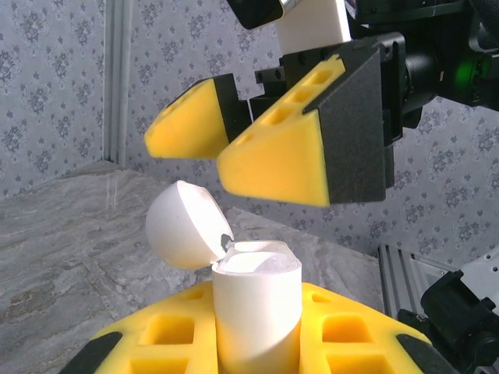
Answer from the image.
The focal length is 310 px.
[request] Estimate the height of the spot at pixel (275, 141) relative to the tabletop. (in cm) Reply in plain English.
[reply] It's 33.3 centimetres up.
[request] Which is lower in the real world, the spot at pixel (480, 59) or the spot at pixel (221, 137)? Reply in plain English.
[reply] It's the spot at pixel (221, 137).
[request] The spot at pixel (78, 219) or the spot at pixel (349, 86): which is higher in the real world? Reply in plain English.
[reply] It's the spot at pixel (349, 86).
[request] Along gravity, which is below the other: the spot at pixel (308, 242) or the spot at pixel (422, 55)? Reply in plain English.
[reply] The spot at pixel (308, 242) is lower.
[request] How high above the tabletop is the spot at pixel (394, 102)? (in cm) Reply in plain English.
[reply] Its height is 34.9 centimetres.
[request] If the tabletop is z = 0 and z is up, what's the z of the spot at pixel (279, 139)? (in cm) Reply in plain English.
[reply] Its height is 33.3 centimetres.
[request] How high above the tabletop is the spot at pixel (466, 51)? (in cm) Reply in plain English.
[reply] It's 38.2 centimetres up.
